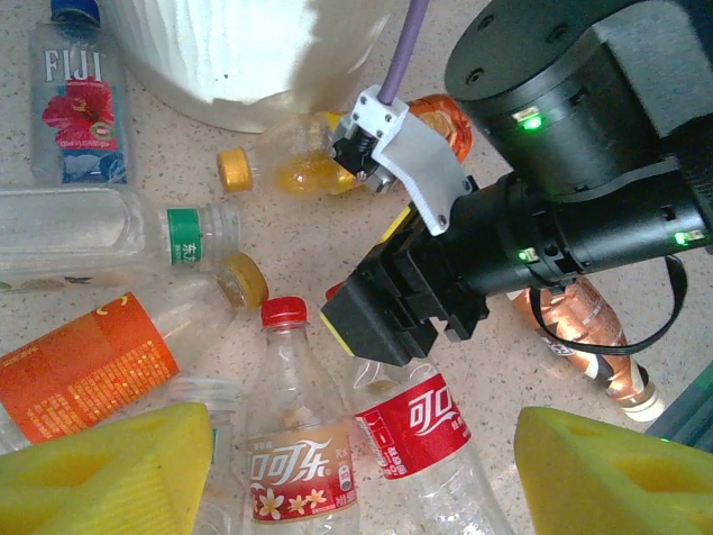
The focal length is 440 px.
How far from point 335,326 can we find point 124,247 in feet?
0.443

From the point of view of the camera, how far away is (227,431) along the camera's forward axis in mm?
258

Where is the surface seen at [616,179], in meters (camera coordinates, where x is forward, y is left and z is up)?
(0.147, -0.088, 0.030)

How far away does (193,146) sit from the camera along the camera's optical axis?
0.347 meters

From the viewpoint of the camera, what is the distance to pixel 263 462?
0.795ft

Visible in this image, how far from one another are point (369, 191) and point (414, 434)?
0.204 meters

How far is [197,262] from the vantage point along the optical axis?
294 millimetres

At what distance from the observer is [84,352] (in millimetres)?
227

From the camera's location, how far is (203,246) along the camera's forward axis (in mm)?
289

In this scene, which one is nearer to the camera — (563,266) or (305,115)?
(563,266)

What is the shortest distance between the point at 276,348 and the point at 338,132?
14.0 cm

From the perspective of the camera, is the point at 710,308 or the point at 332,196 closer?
the point at 332,196

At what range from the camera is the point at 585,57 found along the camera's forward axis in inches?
4.77

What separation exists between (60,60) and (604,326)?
42.8cm

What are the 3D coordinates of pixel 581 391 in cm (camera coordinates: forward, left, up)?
(37.2, -19.3, -10.6)

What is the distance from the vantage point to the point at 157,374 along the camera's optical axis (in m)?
0.248
